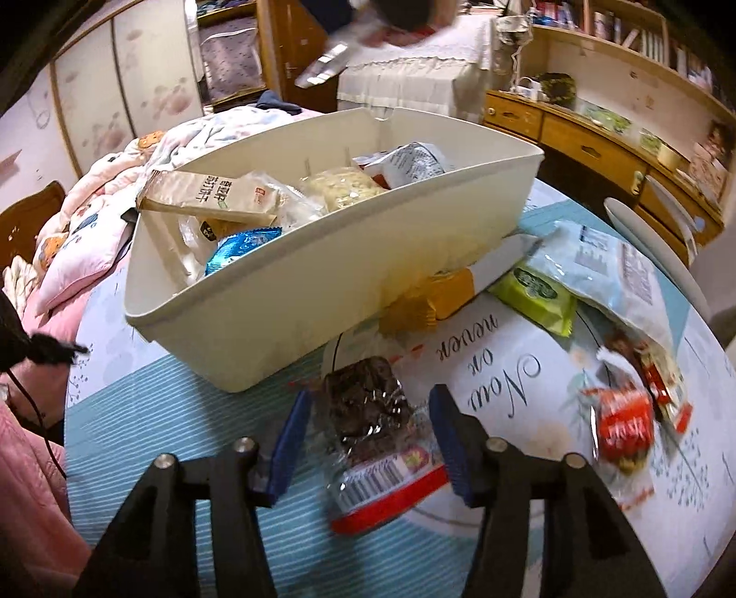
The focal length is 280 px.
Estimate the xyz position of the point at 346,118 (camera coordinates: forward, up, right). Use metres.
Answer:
(0.295, 0.254, -0.029)

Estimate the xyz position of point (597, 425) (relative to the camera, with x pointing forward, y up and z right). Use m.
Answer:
(0.114, -0.062, 0.132)

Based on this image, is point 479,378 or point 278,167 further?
point 278,167

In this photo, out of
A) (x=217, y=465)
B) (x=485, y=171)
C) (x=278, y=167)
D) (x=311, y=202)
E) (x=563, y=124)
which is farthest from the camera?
(x=563, y=124)

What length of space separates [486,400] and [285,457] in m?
0.12

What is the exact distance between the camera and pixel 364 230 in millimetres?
123

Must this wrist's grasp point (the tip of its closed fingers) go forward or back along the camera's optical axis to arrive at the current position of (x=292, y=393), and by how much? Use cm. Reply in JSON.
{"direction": "forward", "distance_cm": 2.7}

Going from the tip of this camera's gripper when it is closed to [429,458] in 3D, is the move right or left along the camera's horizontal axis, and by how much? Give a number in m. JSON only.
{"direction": "right", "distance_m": 0.030}

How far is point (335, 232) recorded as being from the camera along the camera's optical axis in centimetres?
11.4

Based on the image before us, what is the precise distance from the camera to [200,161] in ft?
0.75

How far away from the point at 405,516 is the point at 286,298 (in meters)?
0.12

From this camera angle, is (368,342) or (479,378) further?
(368,342)

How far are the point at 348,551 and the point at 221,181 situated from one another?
0.27 m

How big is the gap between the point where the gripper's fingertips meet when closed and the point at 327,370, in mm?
43

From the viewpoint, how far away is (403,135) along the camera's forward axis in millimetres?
312

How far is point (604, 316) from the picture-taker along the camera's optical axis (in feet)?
0.57

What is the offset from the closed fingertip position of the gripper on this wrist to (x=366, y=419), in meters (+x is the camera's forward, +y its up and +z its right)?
(0.010, -0.017, -0.003)

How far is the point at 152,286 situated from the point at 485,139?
1.003ft

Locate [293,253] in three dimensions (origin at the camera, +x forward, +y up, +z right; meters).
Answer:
(0.108, 0.025, -0.030)

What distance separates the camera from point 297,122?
0.27 m

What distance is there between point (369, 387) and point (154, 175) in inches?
9.58

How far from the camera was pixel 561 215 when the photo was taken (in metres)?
0.27

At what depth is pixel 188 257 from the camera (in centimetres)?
24.7

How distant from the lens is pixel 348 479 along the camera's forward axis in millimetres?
124

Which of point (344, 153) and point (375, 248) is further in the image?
point (344, 153)

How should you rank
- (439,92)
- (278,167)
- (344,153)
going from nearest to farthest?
(278,167) < (344,153) < (439,92)

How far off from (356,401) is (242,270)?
88 millimetres
